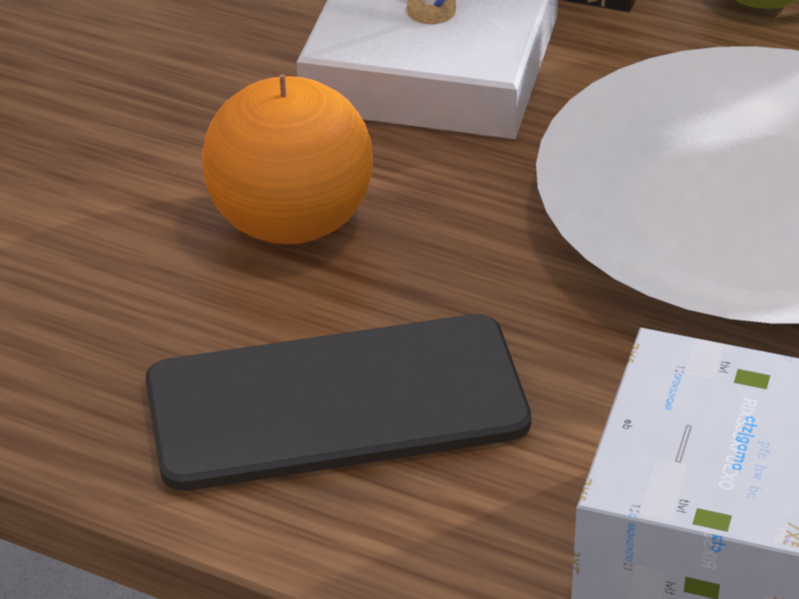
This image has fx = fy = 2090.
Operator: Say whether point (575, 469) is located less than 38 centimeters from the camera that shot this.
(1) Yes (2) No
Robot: (2)
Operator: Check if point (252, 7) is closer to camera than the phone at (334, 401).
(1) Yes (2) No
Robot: (2)
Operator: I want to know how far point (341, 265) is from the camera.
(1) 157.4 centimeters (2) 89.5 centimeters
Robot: (2)
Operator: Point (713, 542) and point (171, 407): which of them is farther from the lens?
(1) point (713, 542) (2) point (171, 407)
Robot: (2)
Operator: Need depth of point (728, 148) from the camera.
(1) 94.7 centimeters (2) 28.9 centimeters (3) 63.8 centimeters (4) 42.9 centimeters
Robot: (1)
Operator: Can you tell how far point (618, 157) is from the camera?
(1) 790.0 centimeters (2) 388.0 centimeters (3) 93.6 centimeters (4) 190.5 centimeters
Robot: (3)
